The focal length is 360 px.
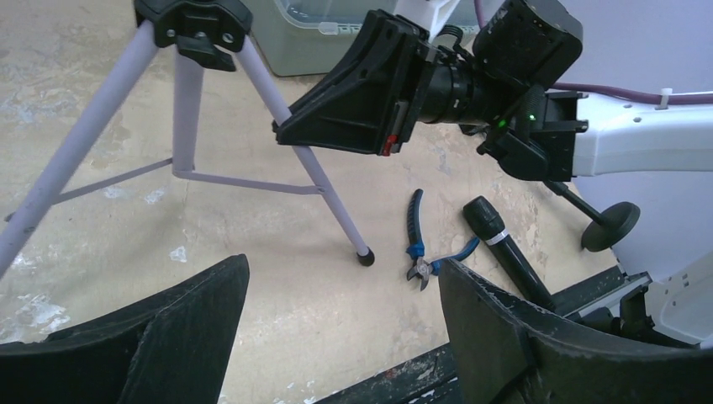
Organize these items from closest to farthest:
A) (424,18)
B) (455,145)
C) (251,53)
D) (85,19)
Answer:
(251,53) < (424,18) < (85,19) < (455,145)

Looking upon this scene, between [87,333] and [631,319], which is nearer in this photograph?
[87,333]

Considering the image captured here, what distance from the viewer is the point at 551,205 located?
0.696m

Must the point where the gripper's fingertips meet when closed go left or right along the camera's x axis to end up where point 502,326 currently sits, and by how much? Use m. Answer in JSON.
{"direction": "right", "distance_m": 0.040}

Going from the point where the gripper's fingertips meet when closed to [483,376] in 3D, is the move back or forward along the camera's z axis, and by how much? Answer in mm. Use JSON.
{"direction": "back", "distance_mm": 52}

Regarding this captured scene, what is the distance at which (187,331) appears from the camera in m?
0.095

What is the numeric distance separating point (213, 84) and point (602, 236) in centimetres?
67.5

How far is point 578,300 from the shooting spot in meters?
0.614

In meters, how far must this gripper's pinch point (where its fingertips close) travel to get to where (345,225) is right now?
0.230

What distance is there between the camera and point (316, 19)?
0.446 m

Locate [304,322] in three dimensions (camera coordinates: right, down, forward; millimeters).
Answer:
(-62, 130, 396)

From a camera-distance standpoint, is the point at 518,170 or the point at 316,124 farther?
the point at 518,170

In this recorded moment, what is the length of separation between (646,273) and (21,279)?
0.971 m

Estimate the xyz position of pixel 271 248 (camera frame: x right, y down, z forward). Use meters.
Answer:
(-0.102, 0.052, 0.416)

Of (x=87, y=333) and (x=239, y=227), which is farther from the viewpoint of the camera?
(x=239, y=227)

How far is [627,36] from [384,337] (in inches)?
29.29

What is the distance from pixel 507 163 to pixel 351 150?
0.466 feet

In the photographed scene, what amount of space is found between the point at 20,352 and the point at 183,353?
47mm

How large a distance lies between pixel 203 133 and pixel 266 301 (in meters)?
0.217

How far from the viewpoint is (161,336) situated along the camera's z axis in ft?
0.270

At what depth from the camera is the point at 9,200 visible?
32.5cm

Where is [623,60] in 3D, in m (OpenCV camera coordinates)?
(0.521, -0.284, 0.712)

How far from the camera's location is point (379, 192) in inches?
20.58

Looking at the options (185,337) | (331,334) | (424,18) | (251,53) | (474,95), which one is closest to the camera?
(185,337)

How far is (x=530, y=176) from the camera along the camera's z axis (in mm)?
326

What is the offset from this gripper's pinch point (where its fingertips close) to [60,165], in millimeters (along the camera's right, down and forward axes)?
(-170, -47, 63)

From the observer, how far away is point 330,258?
442 mm
